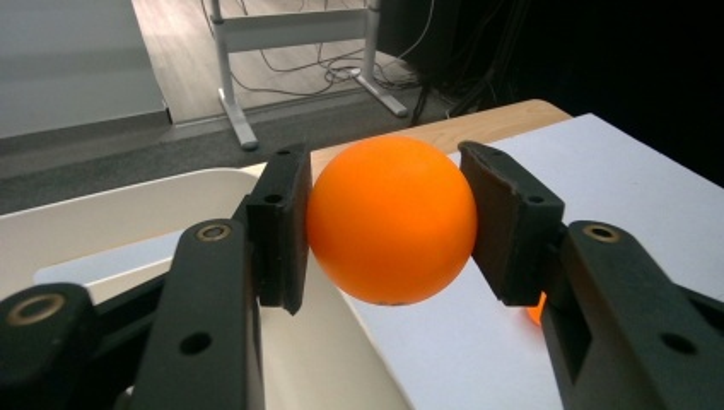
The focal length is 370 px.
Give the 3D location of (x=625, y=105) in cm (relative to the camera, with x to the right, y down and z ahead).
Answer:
(88.9, -33.7, 123.7)

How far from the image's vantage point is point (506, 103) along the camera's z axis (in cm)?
160.6

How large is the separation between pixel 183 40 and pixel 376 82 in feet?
4.309

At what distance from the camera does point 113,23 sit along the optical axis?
135.8 cm

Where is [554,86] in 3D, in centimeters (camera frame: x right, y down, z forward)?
(76.2, -47.1, 145.9)

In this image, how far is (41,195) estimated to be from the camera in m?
1.292

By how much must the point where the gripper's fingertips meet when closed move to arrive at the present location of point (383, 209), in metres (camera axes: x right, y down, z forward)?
(0.000, 0.006, -0.020)

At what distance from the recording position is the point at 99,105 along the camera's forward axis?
1.511 meters

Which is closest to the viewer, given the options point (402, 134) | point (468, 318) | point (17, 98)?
point (468, 318)

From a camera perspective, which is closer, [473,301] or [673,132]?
[473,301]

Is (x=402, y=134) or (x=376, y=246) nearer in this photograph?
(x=376, y=246)

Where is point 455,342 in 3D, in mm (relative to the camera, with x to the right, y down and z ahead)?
(78, 114, 308)

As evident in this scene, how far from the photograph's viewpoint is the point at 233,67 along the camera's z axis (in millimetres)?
2152

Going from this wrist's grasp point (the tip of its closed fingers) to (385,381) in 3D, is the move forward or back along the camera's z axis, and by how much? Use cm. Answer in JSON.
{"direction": "forward", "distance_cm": 3.8}

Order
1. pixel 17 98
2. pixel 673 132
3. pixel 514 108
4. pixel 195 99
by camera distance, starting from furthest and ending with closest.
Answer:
pixel 195 99, pixel 17 98, pixel 673 132, pixel 514 108

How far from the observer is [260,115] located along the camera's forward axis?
5.940 feet

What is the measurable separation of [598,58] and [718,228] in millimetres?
1067

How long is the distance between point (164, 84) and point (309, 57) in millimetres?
882

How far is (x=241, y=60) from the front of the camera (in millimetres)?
2227

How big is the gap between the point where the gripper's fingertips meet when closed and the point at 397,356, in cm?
22.7

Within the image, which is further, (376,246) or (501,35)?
(501,35)

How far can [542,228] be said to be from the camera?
0.266 ft

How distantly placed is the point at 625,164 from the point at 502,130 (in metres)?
0.182

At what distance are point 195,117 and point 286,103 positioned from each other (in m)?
0.444

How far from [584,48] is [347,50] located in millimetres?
1568

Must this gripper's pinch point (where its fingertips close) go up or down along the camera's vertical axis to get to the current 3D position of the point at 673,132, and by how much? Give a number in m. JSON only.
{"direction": "up", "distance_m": 0.217}

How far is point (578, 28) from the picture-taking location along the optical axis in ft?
4.310
